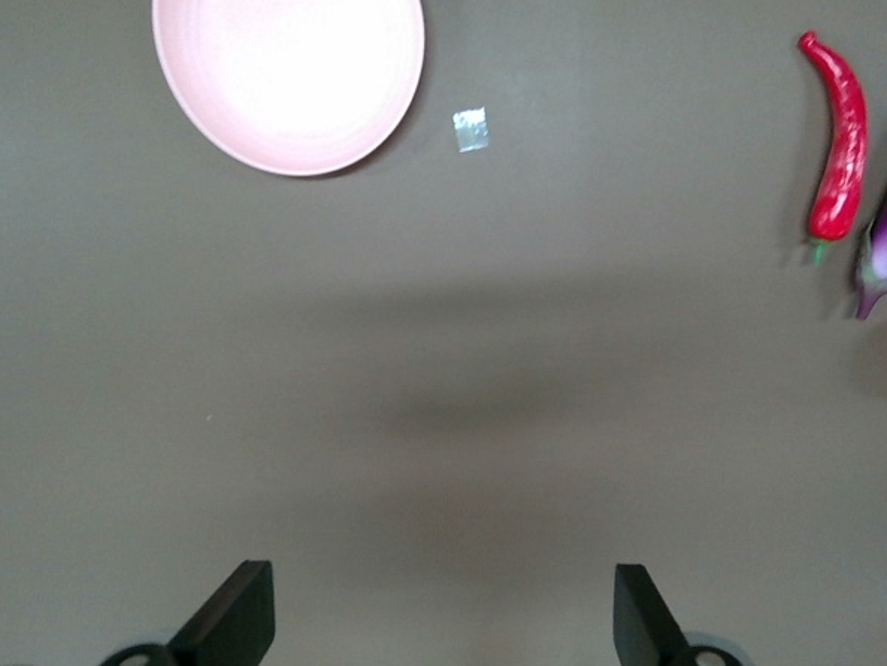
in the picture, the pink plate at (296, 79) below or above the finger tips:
Above.
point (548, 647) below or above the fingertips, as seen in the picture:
Below.
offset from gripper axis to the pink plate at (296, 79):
13.6 cm to the left, then 25.3 cm up.
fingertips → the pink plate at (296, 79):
42.2 cm.
